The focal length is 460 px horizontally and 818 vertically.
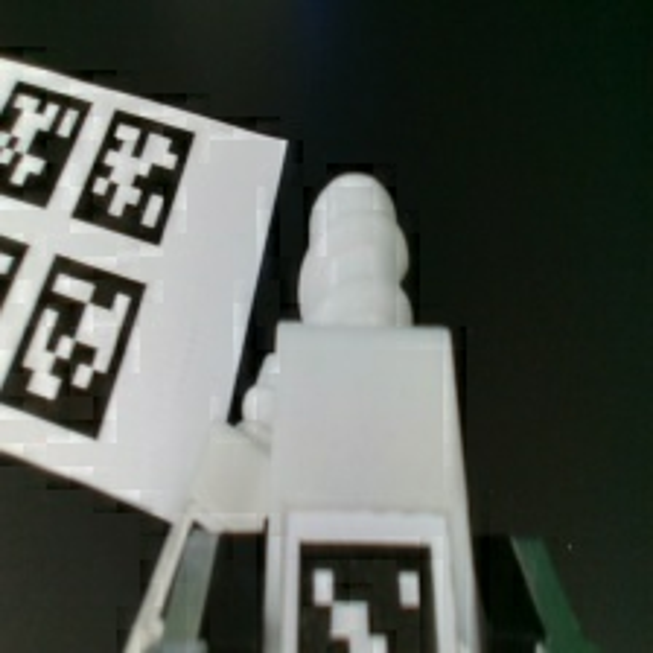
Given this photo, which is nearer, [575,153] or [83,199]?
[83,199]

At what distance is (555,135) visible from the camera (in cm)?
25.9

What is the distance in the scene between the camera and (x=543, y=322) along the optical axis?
215 millimetres

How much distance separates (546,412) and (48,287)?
0.732 ft

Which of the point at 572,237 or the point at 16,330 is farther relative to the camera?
the point at 572,237

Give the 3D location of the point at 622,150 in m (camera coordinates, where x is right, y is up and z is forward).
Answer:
(0.162, 0.054, 0.257)

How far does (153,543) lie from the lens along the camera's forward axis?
173 millimetres

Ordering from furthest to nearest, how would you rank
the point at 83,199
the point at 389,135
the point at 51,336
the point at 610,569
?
1. the point at 389,135
2. the point at 83,199
3. the point at 51,336
4. the point at 610,569

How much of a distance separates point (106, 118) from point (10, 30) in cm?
8.2

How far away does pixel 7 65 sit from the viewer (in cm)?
26.0

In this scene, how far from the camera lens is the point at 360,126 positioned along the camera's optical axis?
256mm

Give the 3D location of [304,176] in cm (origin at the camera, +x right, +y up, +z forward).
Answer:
(-1.4, 4.3, 24.1)

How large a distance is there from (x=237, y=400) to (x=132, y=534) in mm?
48

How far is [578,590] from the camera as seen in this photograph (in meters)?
0.174

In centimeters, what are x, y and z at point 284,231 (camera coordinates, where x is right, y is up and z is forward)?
(-2.3, 2.5, 22.7)

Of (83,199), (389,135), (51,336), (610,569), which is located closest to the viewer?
(610,569)

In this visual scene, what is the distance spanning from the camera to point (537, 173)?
0.248 m

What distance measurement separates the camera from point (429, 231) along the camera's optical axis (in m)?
0.232

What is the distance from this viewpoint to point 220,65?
26.8cm

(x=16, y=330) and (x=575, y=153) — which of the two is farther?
(x=575, y=153)

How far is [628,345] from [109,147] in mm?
260

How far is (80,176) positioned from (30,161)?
27mm

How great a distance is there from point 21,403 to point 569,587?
0.723ft
